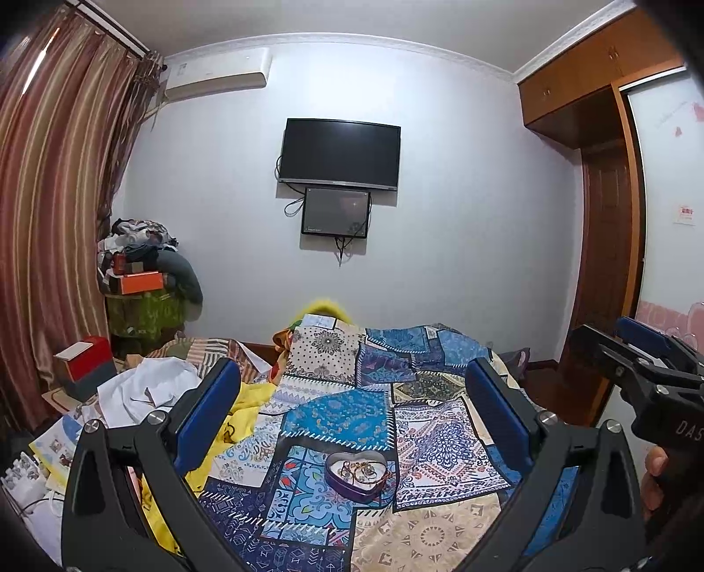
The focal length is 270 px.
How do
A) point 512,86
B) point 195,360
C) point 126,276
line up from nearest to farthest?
point 195,360
point 126,276
point 512,86

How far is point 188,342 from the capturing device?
108.4cm

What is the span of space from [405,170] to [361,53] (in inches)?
39.54

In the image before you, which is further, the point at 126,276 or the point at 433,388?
the point at 126,276

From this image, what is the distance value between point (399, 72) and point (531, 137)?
1.168m

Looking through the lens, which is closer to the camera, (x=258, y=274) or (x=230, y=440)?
(x=230, y=440)

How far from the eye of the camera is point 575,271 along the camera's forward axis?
1.795 m

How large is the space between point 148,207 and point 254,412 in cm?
184.5

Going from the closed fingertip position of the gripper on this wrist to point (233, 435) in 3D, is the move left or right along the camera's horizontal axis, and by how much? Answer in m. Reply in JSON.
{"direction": "left", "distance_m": 0.264}

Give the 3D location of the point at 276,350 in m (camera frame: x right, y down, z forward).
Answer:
(-0.323, 0.282, 1.090)

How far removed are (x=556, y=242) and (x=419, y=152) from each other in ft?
4.437

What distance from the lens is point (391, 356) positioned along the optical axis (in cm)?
92.0

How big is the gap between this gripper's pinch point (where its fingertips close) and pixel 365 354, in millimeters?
791

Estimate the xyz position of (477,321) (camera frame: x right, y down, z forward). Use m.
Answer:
(0.911, 0.279, 1.822)

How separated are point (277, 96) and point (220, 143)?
1.672 feet

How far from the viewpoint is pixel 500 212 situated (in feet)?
5.550

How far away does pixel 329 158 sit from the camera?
1519 mm

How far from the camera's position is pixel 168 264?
1357mm

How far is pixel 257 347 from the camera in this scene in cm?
112.9

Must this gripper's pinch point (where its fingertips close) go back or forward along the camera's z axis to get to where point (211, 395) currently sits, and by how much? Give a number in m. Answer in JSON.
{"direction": "back", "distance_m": 0.043}

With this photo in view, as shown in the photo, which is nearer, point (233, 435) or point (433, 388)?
point (233, 435)

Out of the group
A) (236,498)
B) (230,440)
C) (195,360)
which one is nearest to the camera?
(236,498)

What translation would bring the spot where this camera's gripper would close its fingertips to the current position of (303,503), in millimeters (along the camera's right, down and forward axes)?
(-73, 287, 164)

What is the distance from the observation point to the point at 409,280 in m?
1.741

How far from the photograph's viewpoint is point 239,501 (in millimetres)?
298

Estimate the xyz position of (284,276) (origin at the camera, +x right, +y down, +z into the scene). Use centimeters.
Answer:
(-44.1, -4.3, 169.5)

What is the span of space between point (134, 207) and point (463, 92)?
2654mm
